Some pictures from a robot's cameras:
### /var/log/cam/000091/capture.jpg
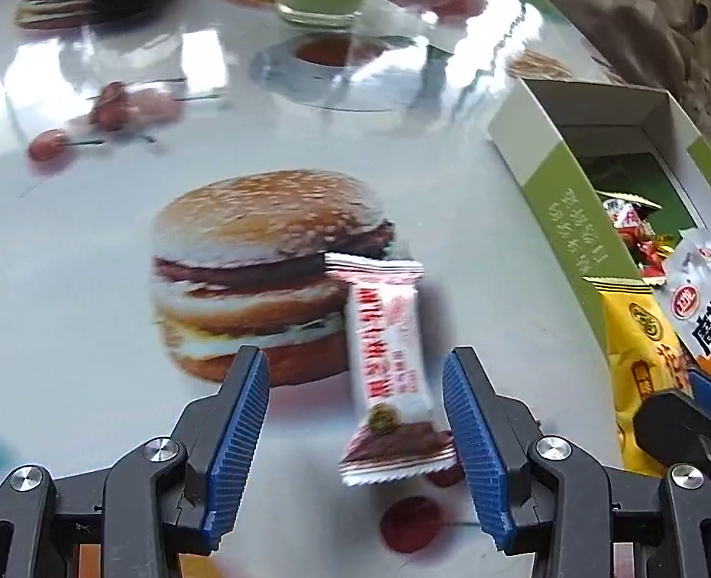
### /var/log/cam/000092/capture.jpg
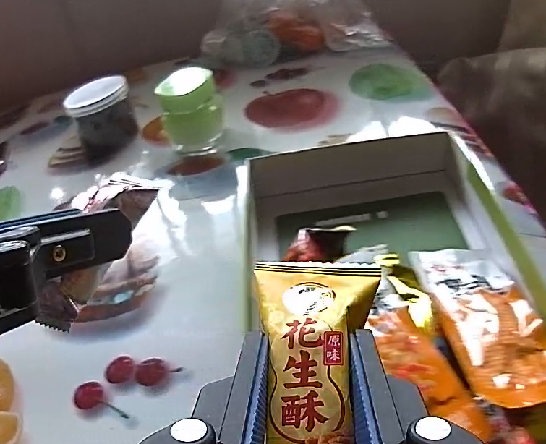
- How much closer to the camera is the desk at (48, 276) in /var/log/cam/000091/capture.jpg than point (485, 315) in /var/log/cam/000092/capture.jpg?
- 2.2 inches.
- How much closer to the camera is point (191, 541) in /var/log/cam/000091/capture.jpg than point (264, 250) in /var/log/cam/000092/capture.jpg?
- 8.6 inches.
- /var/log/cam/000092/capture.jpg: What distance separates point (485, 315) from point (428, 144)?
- 5.8 inches.
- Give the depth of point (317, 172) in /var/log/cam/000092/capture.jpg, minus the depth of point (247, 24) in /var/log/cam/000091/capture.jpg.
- 3.7 inches.
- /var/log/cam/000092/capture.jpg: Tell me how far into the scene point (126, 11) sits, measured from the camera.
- 23.4 inches.
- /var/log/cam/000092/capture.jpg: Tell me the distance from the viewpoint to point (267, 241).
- 11.4 inches.
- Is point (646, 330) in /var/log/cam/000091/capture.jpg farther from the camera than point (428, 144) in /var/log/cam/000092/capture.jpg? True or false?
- False.
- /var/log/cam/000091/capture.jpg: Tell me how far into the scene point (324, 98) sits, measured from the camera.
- 8.0 inches.
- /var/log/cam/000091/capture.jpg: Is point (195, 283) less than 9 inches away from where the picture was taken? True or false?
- True.
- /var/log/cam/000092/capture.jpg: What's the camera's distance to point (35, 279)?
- 3.8 inches.
